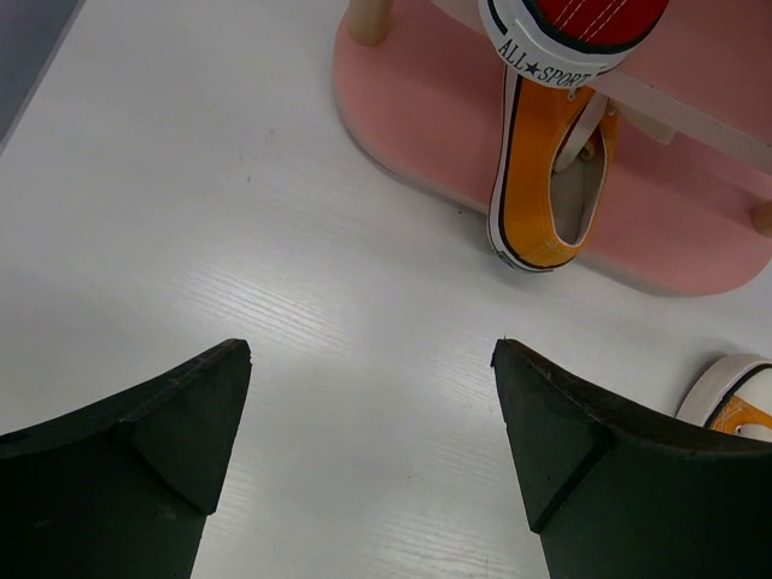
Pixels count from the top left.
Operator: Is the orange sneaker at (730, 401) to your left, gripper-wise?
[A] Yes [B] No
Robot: B
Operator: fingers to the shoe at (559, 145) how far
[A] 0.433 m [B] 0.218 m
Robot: B
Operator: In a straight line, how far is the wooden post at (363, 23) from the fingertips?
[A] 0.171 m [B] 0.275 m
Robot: B
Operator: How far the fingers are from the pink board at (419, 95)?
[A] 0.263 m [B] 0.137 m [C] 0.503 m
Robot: A
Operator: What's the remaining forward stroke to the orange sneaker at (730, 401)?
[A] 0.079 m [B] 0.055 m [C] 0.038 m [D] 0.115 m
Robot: A
